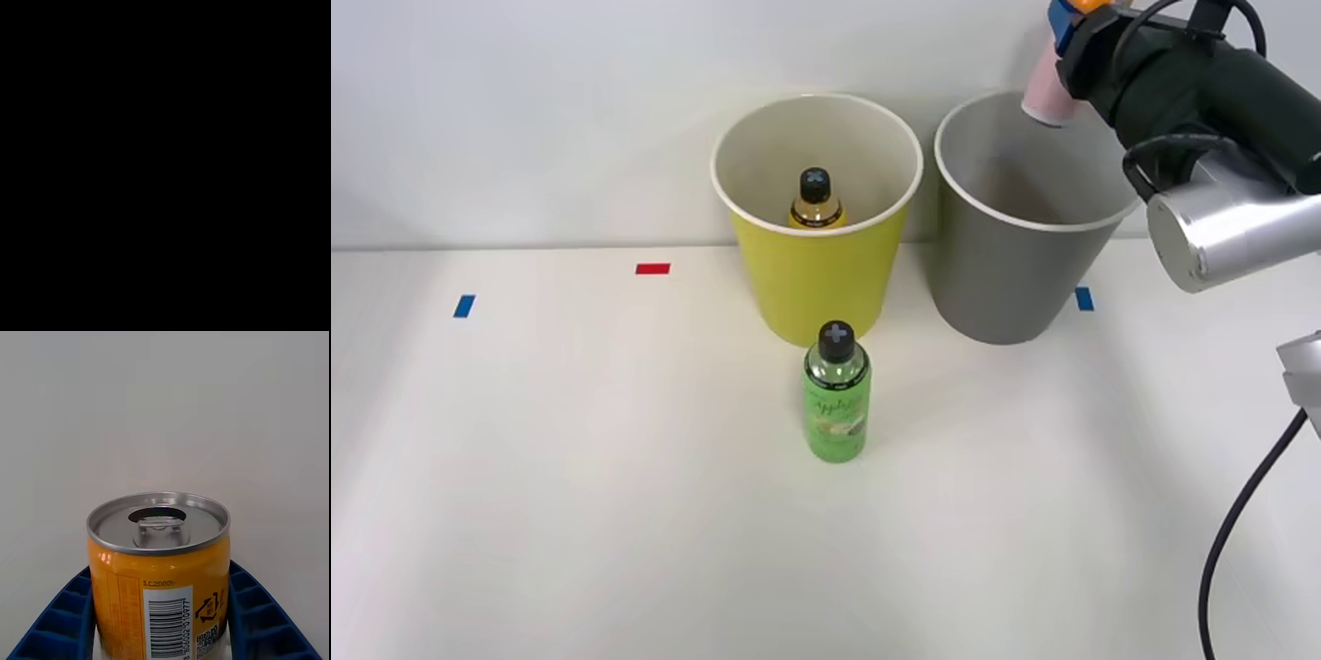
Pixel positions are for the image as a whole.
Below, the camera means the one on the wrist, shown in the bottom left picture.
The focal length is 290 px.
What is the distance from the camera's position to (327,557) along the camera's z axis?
213mm

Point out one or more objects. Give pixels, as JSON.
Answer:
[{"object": "can", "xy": [159, 588]}]

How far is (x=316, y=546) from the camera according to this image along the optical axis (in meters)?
0.21

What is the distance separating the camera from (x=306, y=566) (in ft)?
0.71

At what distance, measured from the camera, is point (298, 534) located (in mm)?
208
